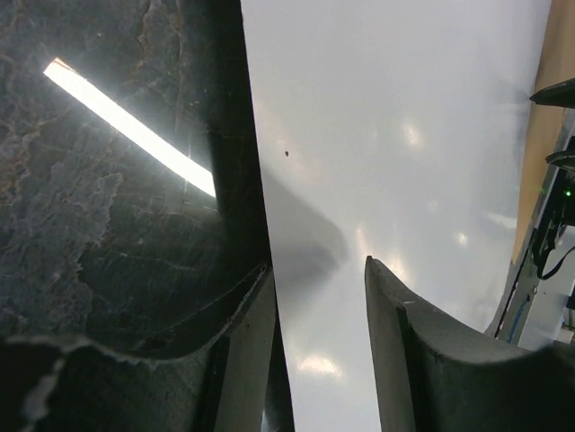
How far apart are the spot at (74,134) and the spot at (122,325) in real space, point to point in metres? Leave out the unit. 0.055
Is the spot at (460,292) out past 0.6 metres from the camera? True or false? false
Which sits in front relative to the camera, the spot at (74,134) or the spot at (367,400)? spot at (74,134)
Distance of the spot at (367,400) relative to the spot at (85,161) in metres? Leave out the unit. 0.200
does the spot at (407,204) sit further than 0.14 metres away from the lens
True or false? true
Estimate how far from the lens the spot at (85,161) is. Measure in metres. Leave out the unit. 0.103
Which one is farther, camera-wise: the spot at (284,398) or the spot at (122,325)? spot at (284,398)
